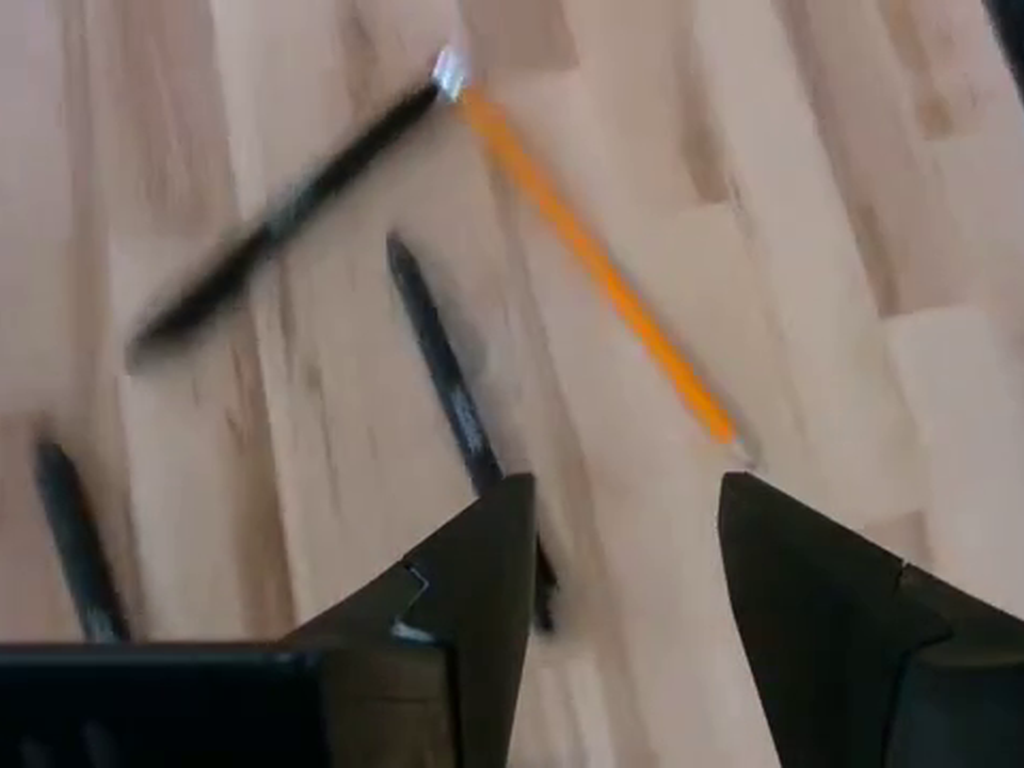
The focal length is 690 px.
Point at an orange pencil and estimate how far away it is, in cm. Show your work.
Position in the image: (485, 120)
Opposite edges: (438, 57), (740, 458)
Apparent size = √((740 - 438)² + (458 - 57)²) = 502 px
Physical size ≈ 18.4 cm
Depth = focal length × physical size / apparent size = 690 × 18.4 / 502 = 25.3 cm
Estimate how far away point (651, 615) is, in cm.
22.5
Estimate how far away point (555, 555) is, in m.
0.225
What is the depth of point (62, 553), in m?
0.206
